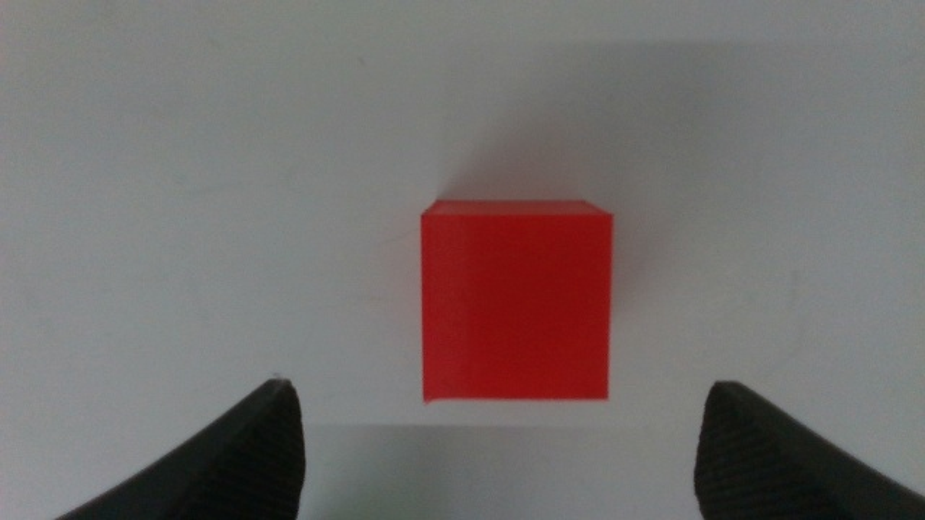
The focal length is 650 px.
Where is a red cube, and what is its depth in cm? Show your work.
Location: (515, 253)
Edge pixels: (422, 301), (609, 301)
Apparent span = 609 − 422 = 187 px
True span ≈ 4.8 cm
Depth = focal length × true span / apparent span = 650 × 4.8 / 187 = 16.7 cm
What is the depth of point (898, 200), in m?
0.211
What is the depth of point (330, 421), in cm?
23.0
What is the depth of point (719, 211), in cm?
21.3
